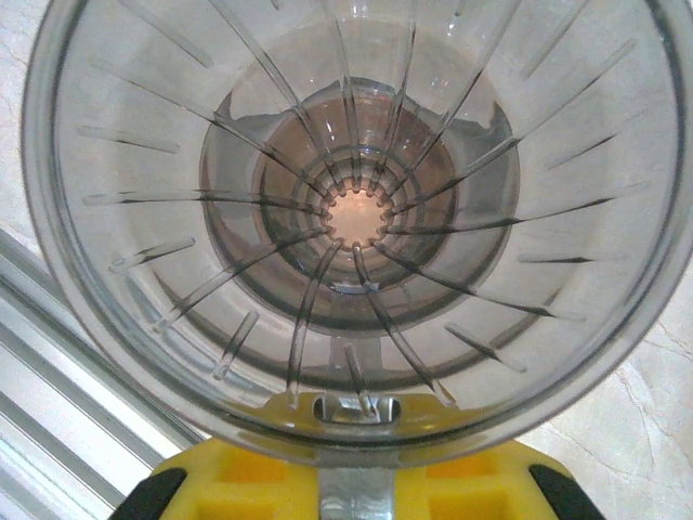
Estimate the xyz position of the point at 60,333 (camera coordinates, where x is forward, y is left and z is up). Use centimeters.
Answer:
(23.8, 15.9, -4.0)

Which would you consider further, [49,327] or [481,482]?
[49,327]

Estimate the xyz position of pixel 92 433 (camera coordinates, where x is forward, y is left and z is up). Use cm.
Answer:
(23.3, 13.8, -9.5)

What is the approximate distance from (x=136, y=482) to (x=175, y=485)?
211 millimetres

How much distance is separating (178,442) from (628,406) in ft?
0.779

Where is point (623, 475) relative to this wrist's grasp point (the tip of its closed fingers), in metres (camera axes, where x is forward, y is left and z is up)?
(0.121, -0.142, -0.073)

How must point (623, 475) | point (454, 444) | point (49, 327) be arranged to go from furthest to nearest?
point (49, 327), point (623, 475), point (454, 444)

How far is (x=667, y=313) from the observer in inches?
8.57

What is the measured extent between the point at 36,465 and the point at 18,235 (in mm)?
129

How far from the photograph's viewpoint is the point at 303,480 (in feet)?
0.200

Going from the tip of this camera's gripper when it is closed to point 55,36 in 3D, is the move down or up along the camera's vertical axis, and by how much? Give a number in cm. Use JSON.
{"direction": "up", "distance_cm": 6.3}

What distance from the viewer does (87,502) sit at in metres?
0.232

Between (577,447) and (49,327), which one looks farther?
(49,327)

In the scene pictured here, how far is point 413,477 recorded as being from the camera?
61mm

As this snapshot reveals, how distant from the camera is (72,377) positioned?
0.236m

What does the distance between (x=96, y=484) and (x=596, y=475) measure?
0.266 meters

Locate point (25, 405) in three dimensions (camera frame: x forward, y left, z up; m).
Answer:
(0.236, 0.177, -0.081)

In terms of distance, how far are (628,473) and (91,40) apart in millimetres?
276

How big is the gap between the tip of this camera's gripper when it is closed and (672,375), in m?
0.209

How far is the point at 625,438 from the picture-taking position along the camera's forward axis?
8.47 inches

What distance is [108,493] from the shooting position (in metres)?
0.231

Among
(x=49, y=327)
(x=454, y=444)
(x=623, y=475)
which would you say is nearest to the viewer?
(x=454, y=444)

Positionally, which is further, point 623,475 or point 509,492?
point 623,475

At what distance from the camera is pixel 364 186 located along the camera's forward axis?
13.9 cm

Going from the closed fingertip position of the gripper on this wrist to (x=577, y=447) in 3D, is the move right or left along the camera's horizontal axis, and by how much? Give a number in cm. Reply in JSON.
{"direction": "right", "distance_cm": 12.0}

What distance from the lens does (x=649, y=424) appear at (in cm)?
21.5
